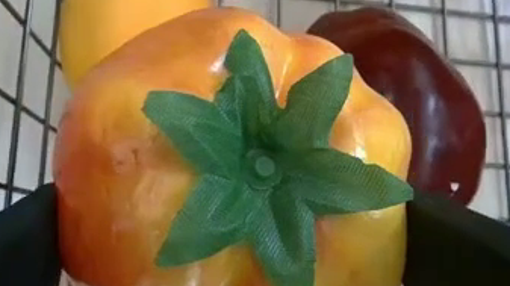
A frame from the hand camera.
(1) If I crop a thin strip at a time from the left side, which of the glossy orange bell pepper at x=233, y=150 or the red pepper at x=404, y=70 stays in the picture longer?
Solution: the red pepper
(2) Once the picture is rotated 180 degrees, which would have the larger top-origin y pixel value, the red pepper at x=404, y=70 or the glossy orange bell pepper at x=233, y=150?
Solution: the red pepper
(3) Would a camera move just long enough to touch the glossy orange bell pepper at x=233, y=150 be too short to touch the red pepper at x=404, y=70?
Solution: yes
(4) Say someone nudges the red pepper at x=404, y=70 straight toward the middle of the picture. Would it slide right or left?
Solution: left
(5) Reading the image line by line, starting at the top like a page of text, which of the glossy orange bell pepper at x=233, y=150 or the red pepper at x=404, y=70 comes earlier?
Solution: the red pepper
